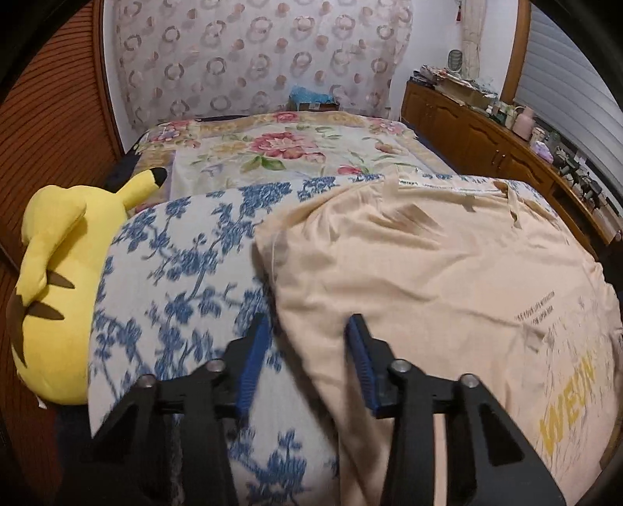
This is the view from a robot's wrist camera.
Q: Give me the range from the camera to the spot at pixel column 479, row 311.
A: 13.6 centimeters.
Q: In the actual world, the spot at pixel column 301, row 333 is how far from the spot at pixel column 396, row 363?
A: About 5.1 centimeters apart.
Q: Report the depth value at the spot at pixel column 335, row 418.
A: Estimated at 9.1 centimeters.
